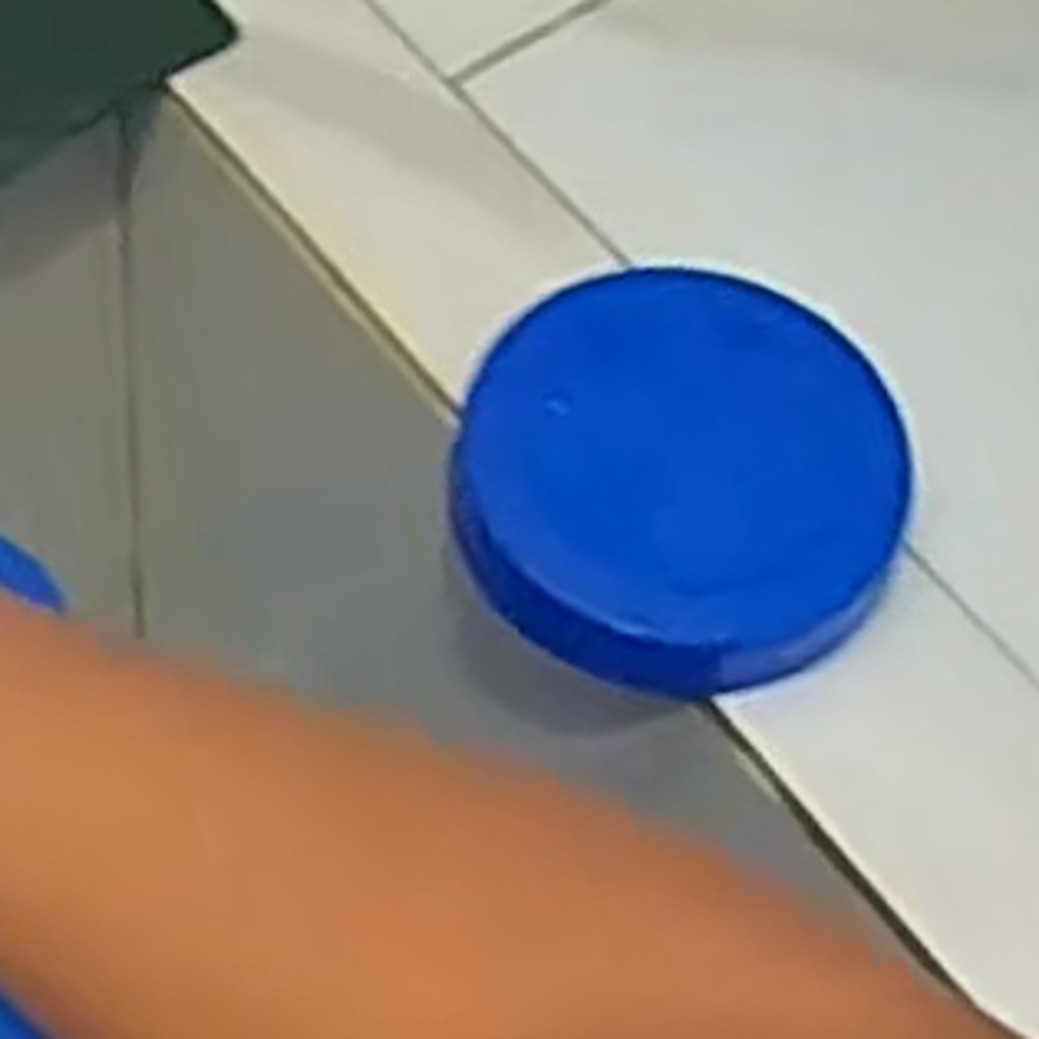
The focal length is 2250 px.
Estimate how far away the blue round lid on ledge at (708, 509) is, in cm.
60.9
